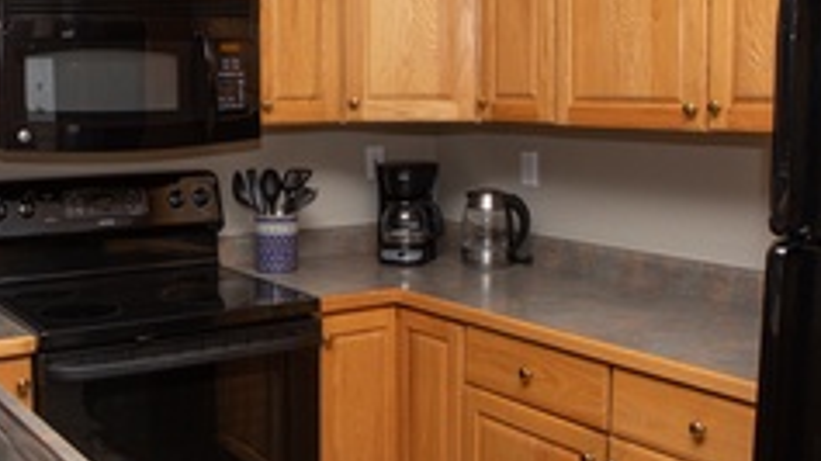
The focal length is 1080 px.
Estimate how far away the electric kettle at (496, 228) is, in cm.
324.4
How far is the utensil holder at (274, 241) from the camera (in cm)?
315.2
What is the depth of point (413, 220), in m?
3.293
